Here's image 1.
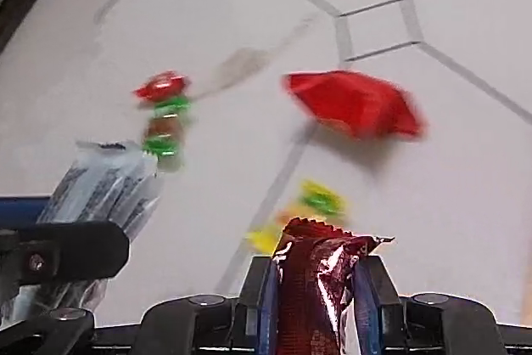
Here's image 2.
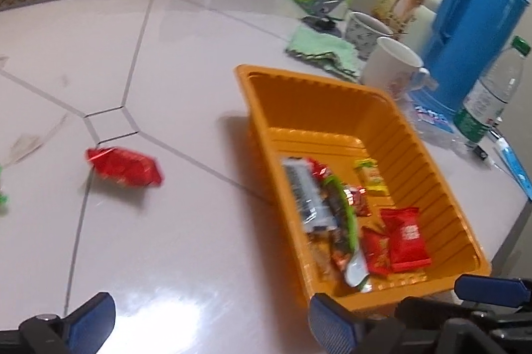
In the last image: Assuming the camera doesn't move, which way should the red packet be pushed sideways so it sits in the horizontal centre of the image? right
